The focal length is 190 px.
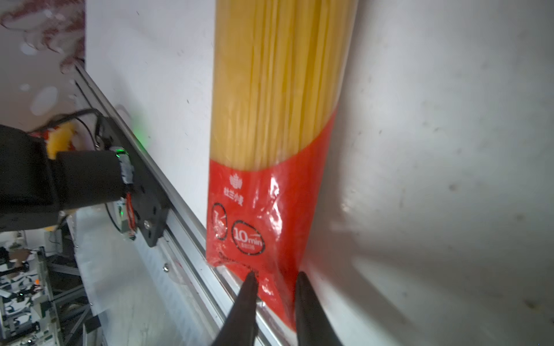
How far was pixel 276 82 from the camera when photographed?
77mm

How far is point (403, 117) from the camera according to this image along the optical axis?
0.082 m

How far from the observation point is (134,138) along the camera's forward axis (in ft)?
0.843

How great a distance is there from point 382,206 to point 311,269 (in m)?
0.056

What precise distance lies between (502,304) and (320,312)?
0.222 ft

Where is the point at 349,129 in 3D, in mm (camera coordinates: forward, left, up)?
(95, -36, 19)

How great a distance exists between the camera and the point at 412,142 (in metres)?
0.081

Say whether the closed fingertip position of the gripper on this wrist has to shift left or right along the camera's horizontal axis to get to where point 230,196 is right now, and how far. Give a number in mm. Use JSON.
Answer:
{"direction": "left", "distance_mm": 22}

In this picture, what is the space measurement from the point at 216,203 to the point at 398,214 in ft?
0.287

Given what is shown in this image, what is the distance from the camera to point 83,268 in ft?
1.775

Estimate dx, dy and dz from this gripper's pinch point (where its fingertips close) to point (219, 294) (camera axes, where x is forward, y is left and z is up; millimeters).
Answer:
(81, 50, -55)

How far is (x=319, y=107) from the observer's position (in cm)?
7.8

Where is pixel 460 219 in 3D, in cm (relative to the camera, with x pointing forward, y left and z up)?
(7.5, -7.1, -1.8)

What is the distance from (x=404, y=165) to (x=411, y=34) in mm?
50

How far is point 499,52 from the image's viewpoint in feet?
0.214

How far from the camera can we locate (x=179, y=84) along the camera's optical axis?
0.587 feet

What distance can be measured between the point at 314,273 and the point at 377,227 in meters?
0.047

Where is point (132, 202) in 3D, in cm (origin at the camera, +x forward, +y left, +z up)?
(24.6, 18.2, -3.9)

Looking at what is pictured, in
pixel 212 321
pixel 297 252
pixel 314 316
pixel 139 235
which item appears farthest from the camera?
pixel 139 235

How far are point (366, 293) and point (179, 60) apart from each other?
0.217 m

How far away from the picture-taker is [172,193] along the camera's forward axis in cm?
20.8

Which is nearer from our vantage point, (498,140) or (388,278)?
(498,140)

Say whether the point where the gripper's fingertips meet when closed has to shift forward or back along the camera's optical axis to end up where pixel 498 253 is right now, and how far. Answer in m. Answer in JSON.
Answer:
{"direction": "back", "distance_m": 0.024}

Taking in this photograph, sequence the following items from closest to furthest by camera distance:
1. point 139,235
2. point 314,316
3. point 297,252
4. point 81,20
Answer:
point 314,316 < point 297,252 < point 139,235 < point 81,20

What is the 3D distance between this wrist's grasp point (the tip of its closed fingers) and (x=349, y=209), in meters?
0.050

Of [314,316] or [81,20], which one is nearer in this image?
[314,316]

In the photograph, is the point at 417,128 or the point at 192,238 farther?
the point at 192,238
